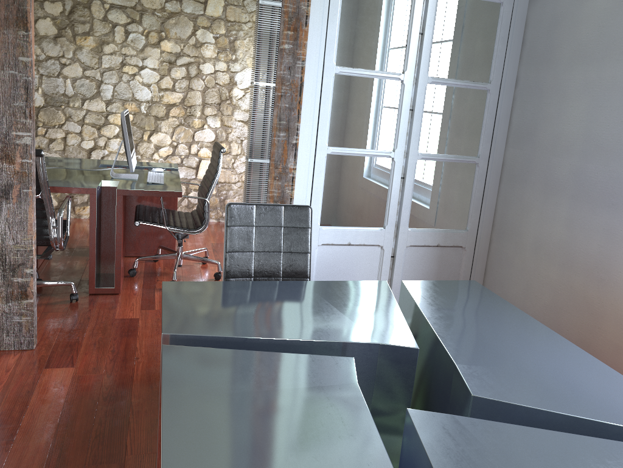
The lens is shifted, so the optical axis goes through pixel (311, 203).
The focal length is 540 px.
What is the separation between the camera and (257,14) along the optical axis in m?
2.74

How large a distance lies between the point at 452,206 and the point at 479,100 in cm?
64

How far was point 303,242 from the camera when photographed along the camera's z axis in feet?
8.69

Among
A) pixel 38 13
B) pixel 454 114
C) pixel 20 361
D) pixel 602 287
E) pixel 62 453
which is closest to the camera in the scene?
pixel 62 453

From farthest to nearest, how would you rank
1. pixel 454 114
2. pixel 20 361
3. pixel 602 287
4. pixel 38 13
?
pixel 38 13 > pixel 454 114 > pixel 20 361 > pixel 602 287

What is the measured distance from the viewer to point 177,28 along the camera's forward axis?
212 inches

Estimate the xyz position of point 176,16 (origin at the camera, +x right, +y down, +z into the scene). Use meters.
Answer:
(-1.34, -1.86, 5.35)

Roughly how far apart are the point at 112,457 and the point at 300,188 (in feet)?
5.09

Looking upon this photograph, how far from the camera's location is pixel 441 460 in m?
1.24

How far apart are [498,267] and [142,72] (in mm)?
3903

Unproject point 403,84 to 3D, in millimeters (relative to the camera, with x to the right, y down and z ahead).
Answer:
(512, -662, 2990)

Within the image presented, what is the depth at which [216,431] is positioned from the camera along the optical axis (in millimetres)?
1272

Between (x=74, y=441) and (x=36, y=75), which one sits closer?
(x=74, y=441)

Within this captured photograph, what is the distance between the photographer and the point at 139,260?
159 inches

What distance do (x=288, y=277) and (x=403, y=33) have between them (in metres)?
1.46

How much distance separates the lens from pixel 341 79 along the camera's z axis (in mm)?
2904

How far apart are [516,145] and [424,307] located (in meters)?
1.44

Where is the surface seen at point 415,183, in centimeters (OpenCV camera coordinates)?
(61, -12, 315)

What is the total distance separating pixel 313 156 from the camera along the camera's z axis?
9.64 ft

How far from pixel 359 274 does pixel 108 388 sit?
1.47m

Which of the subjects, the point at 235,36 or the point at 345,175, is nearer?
the point at 345,175

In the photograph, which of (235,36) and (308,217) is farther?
(235,36)

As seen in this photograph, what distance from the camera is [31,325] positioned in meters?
2.83
